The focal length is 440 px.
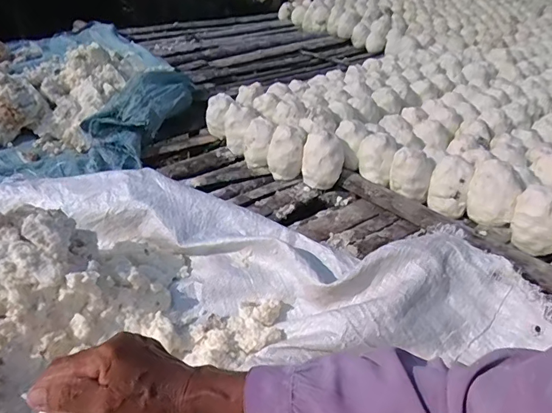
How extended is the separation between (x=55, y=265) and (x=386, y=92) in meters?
0.786

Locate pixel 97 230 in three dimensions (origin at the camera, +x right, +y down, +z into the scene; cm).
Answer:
(-30.3, 4.1, 75.2)

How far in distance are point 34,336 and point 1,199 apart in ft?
1.027

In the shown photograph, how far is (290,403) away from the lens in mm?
352

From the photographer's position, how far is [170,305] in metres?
0.654

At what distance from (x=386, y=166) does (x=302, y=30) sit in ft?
3.624

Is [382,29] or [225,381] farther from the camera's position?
[382,29]

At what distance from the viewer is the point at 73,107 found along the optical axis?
3.368 feet

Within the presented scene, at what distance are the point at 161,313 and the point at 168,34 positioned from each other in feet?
4.320

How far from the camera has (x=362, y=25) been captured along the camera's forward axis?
161.7 centimetres

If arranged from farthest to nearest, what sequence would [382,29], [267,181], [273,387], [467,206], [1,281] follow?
[382,29] → [267,181] → [467,206] → [1,281] → [273,387]

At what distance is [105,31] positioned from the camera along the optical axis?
1506 millimetres

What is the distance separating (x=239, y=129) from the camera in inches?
38.57

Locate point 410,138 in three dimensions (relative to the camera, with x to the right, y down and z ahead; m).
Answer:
(0.275, -0.140, 0.906)

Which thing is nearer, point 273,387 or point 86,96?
point 273,387

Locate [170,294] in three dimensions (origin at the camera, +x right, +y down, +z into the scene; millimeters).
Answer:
(-156, 131, 657)

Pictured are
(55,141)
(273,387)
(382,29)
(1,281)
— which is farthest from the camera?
(382,29)

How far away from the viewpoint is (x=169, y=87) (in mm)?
1060

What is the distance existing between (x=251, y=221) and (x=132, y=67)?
2.125 feet

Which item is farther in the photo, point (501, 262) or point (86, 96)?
point (86, 96)

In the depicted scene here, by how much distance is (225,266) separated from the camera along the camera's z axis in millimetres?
688

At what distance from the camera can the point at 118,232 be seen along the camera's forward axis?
29.66 inches

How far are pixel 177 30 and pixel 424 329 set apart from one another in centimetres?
149.5
